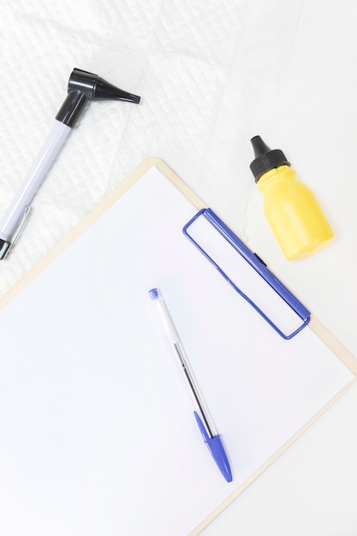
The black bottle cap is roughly 26 millimeters across.
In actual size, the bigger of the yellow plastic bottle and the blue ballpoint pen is the blue ballpoint pen.
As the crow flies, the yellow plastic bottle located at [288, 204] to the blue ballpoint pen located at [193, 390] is 149 millimeters.
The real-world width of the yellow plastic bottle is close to 37 millimeters.
